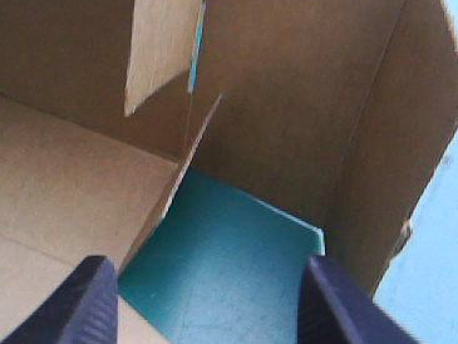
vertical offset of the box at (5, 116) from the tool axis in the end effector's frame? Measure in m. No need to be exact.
0.07 m down.

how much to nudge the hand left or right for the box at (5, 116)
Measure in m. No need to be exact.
0.14 m left.

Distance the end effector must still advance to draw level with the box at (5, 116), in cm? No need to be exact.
About 31 cm.

